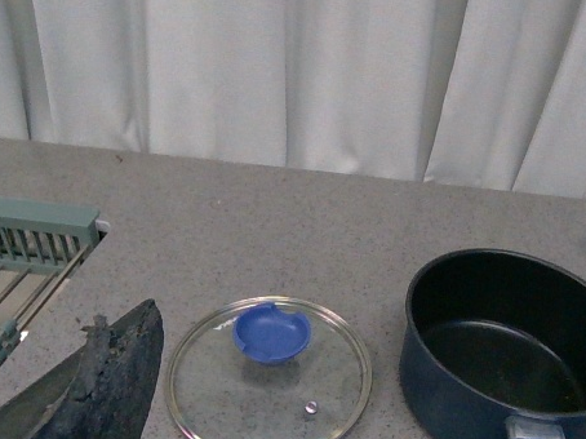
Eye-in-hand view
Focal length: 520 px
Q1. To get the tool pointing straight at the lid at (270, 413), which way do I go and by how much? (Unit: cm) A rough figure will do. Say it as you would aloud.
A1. Five centimetres left; twenty-six centimetres down.

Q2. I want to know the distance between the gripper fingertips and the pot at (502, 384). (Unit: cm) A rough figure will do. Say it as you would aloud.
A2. Thirty-seven centimetres.

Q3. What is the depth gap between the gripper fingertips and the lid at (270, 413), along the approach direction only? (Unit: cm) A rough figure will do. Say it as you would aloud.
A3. Nineteen centimetres.

